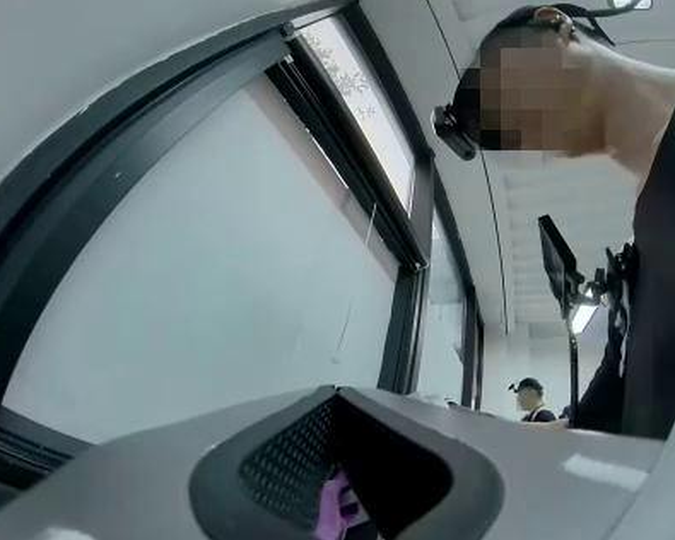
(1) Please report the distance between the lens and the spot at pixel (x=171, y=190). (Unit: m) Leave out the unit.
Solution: 0.33
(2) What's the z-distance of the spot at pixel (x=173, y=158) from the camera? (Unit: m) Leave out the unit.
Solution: 0.33
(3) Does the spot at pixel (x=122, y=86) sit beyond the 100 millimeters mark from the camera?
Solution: yes
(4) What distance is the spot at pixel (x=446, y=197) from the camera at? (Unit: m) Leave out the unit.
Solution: 1.84
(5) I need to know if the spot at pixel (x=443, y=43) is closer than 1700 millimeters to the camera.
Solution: yes
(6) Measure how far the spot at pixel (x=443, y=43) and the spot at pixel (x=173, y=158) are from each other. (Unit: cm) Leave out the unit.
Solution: 143
